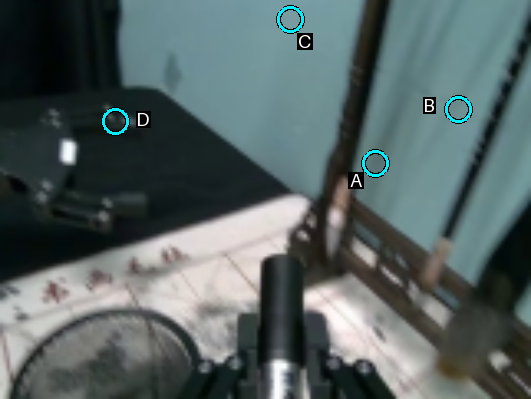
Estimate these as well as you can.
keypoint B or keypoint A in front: Keypoint B
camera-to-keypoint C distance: 479 millimetres
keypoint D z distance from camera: 369 millimetres
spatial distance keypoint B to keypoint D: 288 millimetres
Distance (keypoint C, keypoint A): 188 millimetres
